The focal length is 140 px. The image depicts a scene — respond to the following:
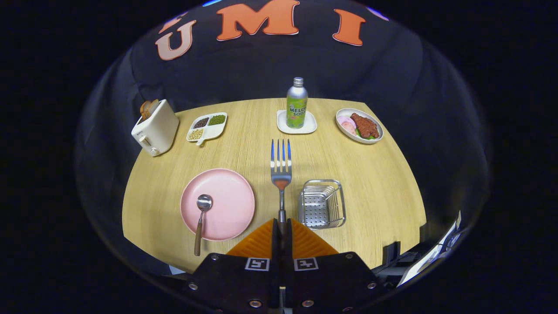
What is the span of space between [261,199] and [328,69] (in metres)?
0.728

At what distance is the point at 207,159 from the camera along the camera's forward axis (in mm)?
425

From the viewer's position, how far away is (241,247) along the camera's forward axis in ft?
0.281

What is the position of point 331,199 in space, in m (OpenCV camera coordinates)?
(0.118, 0.099, 0.315)

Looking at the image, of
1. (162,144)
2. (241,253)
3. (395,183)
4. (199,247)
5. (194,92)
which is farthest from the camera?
(194,92)

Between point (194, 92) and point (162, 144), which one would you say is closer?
point (162, 144)

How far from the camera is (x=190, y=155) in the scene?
43.5cm

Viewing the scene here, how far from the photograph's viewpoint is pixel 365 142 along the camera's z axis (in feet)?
1.423

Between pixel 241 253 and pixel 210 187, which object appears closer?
pixel 241 253

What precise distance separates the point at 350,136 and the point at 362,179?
17.8cm

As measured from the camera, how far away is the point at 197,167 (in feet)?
1.330

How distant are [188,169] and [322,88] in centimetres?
76.3

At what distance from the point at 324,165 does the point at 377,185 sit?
0.599 feet

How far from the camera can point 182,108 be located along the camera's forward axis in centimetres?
73.5

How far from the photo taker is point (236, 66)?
1.711ft

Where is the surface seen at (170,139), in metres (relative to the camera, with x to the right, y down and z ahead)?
(-0.453, -0.107, 0.440)

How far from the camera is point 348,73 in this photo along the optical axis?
546 mm

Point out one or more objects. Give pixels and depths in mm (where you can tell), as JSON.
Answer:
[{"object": "toaster", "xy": [154, 128]}, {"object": "bottle", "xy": [297, 104], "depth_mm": 396}, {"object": "fork", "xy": [281, 174]}, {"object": "wire cutlery holder", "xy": [323, 204]}, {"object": "worktop", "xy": [383, 183], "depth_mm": 352}, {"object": "spoon", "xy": [202, 218], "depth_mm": 300}]
